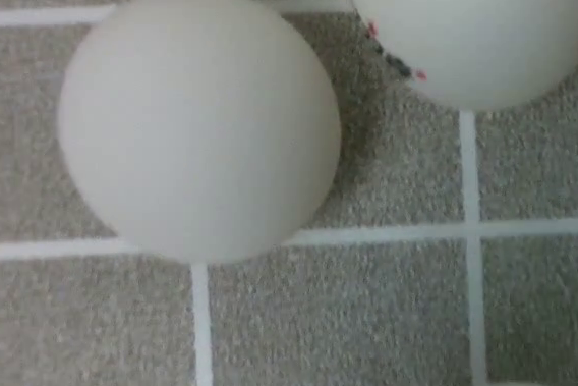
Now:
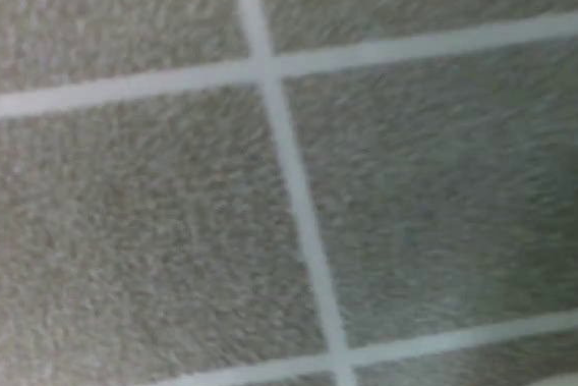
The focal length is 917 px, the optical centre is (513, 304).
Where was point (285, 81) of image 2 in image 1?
out of view
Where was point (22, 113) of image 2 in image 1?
out of view
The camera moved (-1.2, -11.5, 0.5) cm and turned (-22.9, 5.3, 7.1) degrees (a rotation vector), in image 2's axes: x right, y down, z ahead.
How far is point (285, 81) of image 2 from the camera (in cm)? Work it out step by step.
In image 1: out of view, so can't triangulate
Depth ≈ 10.6 cm
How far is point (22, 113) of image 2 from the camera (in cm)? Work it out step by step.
In image 1: out of view, so can't triangulate
Depth ≈ 10.4 cm
